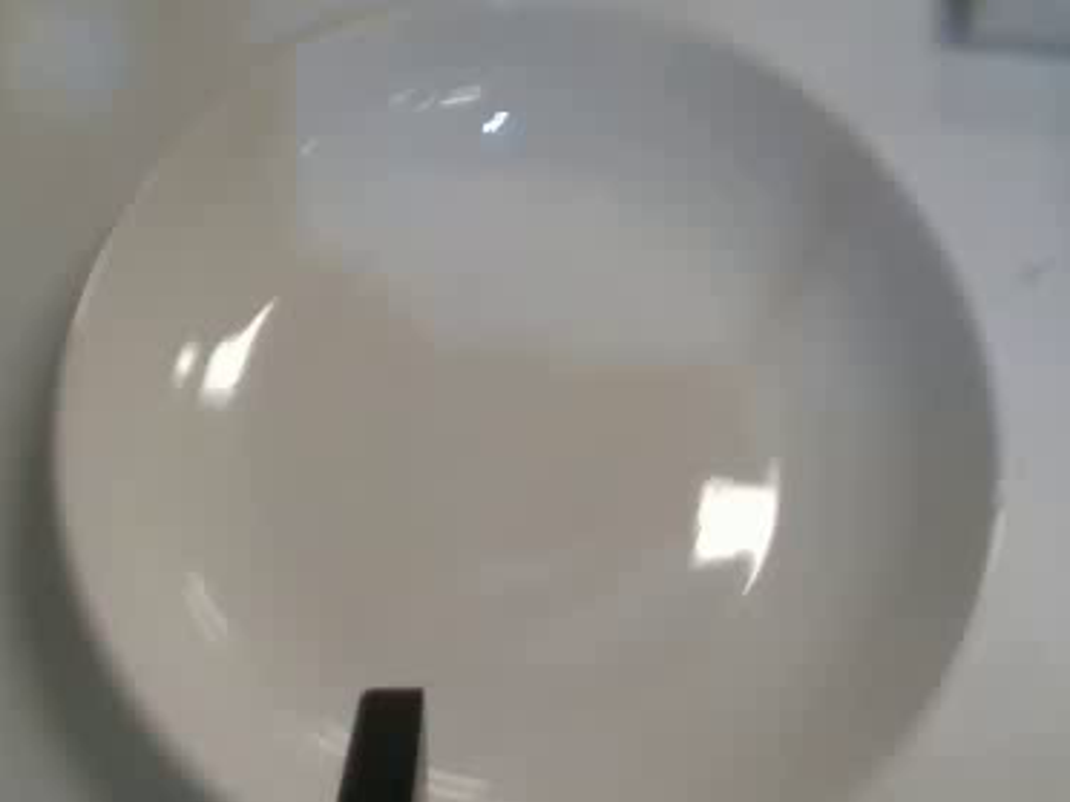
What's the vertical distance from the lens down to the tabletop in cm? 33.2
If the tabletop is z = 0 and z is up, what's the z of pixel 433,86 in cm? 1.7
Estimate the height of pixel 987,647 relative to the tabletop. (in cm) 0.0
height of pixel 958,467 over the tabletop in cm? 2.2
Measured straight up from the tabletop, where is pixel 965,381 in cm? 2.4
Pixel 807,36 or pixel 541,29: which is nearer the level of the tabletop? pixel 807,36
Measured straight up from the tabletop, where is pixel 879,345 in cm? 1.5
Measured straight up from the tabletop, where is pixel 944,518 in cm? 2.0
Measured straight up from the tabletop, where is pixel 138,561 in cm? 1.7
